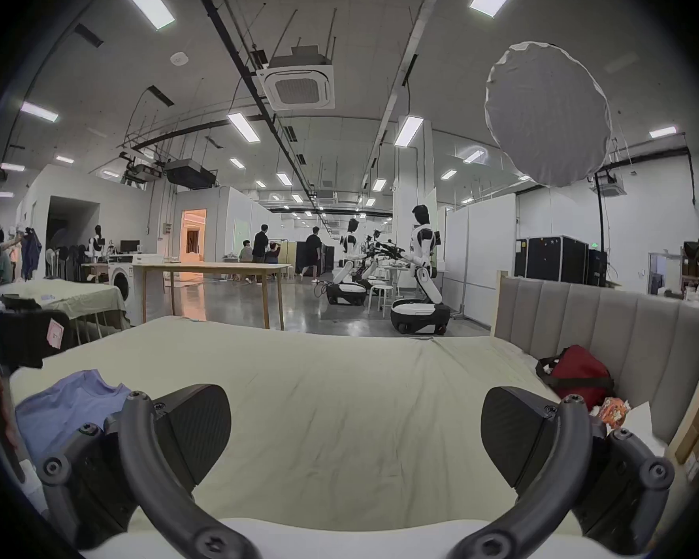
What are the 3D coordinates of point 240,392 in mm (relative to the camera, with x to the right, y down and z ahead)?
(-310, 318, 537)

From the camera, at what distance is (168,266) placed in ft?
5.75

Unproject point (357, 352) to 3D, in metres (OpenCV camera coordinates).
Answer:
(0.034, 0.305, 0.904)

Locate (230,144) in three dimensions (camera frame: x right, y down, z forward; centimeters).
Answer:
(-388.1, -436.6, 578.5)

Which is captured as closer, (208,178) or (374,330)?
(374,330)

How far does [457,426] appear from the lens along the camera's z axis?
425 millimetres

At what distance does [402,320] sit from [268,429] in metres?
2.24

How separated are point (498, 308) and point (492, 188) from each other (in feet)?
27.37

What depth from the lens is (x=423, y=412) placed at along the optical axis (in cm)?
49.6

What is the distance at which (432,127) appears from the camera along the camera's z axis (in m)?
5.18

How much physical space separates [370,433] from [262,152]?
790.6cm

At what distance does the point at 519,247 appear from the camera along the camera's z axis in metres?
3.68

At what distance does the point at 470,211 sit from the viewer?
120.16 inches

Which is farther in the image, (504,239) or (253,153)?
(253,153)

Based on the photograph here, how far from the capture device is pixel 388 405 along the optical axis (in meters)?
0.54

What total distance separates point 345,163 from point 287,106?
482.8 cm

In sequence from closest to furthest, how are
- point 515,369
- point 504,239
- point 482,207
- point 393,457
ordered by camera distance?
point 393,457, point 515,369, point 504,239, point 482,207

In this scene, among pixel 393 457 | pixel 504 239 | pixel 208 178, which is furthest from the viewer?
pixel 208 178

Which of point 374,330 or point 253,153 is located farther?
point 253,153

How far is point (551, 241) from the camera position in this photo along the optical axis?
9.222ft

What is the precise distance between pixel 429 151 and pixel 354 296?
4.79 meters

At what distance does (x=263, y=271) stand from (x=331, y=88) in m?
2.73

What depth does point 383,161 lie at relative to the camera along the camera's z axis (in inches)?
255.84
